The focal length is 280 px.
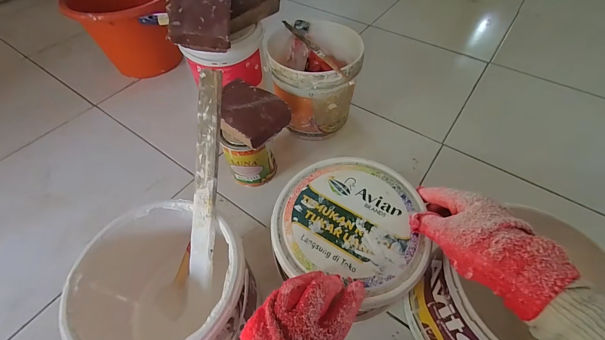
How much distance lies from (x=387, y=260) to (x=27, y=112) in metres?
1.291

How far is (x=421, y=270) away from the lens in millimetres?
287

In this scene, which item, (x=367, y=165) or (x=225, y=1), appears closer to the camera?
(x=367, y=165)

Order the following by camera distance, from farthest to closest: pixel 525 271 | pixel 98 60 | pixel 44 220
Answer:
pixel 98 60 > pixel 44 220 > pixel 525 271

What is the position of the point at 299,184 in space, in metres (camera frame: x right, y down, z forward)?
(-0.003, 0.018, 0.349)

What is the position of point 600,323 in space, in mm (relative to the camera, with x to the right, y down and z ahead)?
(204, 105, 192)

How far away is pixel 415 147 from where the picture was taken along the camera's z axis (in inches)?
26.11

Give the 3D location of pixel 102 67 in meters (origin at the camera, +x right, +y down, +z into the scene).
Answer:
(-0.862, -0.443, 1.205)

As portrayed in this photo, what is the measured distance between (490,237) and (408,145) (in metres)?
0.462

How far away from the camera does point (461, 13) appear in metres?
1.140

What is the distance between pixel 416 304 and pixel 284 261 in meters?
0.230

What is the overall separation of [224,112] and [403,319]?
1.446 ft

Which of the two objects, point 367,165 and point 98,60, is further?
point 98,60

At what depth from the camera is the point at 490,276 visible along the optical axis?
0.227 meters

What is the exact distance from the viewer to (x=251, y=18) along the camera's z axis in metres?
0.590

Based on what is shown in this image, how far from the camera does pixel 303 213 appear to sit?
322 millimetres

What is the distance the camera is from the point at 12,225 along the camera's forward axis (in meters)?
0.554

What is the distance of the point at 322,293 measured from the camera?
0.224m

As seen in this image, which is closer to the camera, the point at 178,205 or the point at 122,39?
the point at 178,205

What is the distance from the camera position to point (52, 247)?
531 millimetres

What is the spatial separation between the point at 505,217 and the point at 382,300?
5.19 inches

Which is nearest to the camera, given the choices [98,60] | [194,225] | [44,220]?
[194,225]

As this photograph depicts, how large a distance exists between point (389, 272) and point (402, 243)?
1.41 inches
